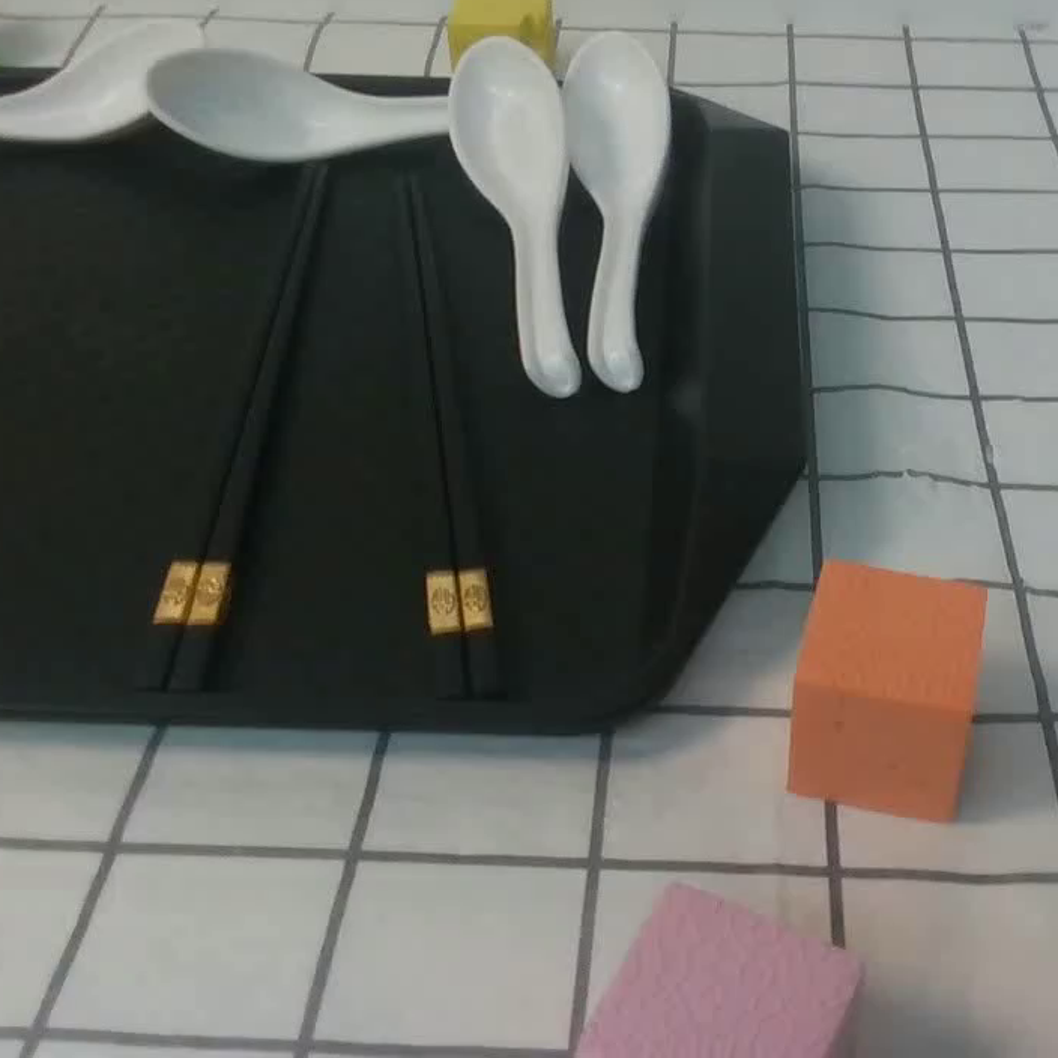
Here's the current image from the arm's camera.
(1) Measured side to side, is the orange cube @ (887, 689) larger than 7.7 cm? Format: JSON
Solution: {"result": false}
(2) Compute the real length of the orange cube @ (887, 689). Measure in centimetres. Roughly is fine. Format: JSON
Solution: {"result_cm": 5}
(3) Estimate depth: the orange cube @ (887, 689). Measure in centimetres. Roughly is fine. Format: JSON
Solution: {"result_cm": 25}
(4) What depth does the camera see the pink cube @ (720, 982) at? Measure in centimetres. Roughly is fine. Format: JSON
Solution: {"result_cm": 21}
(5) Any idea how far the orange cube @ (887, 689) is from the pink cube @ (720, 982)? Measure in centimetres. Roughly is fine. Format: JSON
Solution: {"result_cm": 6}
